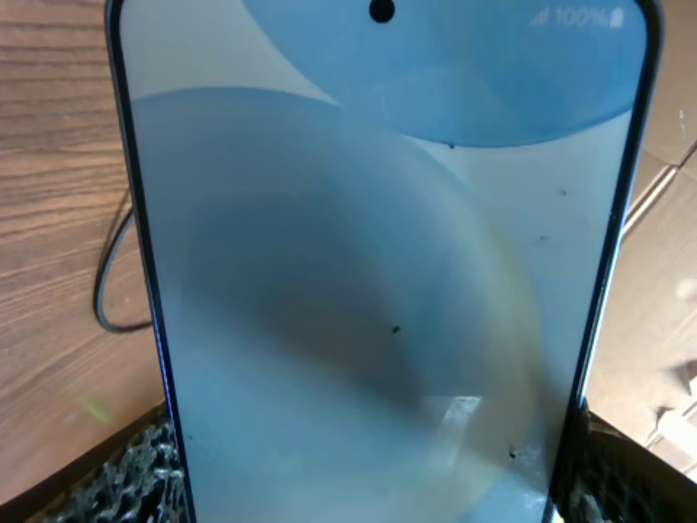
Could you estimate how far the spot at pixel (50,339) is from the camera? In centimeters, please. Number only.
31.7
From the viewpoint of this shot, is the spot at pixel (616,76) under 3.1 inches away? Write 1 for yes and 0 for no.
1
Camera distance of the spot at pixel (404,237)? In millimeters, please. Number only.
73
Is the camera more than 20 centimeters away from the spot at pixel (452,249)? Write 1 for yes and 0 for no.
0
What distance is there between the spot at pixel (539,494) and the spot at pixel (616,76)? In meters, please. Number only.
0.075
